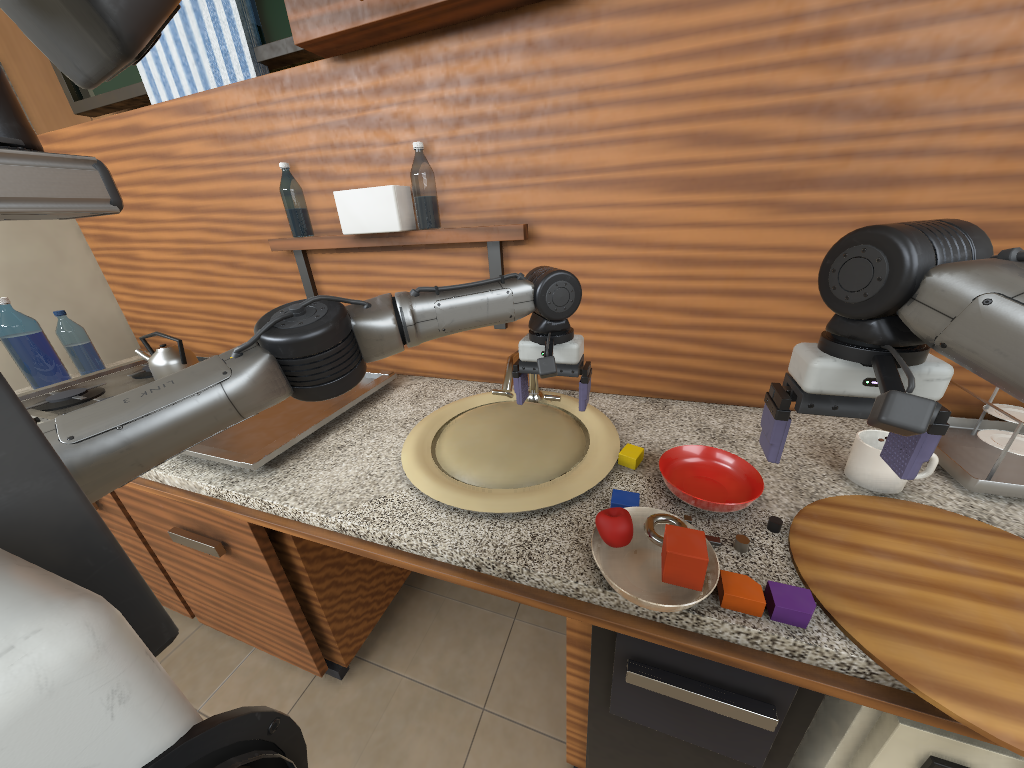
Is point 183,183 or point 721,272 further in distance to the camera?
point 183,183

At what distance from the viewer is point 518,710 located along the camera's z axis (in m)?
1.16

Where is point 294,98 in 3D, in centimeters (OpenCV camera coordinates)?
(-64.8, -85.0, 109.3)

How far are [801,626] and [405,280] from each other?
1.24 metres

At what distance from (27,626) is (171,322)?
2.26 meters

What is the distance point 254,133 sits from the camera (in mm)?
1185

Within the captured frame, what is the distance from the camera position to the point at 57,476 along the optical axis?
171mm

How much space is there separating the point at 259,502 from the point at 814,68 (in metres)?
1.44

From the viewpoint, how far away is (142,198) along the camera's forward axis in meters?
1.47

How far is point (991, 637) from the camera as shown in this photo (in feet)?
1.46

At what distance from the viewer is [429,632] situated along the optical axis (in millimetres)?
1399

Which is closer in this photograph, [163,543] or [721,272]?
[721,272]

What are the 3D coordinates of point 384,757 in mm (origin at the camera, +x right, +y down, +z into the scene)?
(-375, 1097, 1078)

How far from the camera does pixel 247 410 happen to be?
1.264ft

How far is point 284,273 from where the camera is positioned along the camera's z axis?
1.39 metres

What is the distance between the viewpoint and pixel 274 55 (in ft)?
4.00

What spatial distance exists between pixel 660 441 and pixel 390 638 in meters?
1.26

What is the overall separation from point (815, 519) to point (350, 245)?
1.37 meters

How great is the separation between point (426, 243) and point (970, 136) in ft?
3.90

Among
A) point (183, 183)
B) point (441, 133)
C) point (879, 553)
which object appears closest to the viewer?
point (879, 553)

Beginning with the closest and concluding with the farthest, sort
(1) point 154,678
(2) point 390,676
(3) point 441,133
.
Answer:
(1) point 154,678
(3) point 441,133
(2) point 390,676

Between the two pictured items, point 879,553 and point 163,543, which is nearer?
point 879,553

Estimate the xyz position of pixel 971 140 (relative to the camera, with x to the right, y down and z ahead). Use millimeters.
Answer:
(862, -457, 688)
